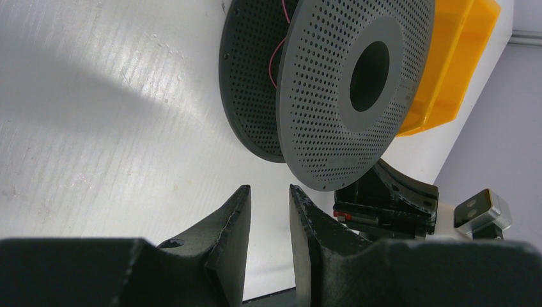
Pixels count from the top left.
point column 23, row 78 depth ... 13.3 cm
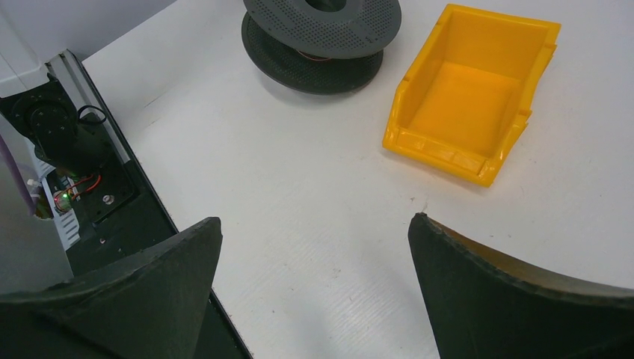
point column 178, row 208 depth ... 41.2 cm
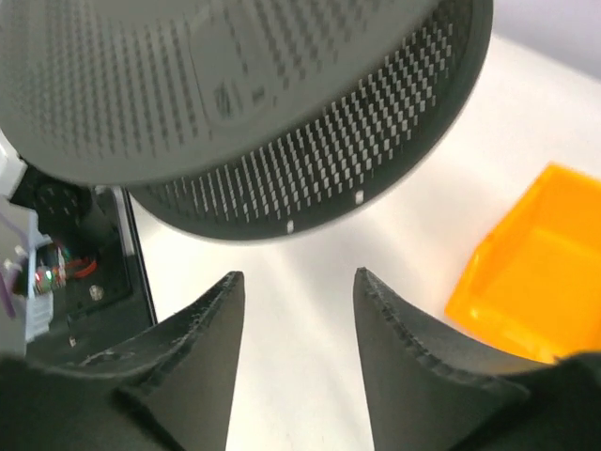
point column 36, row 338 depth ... 42.3 cm
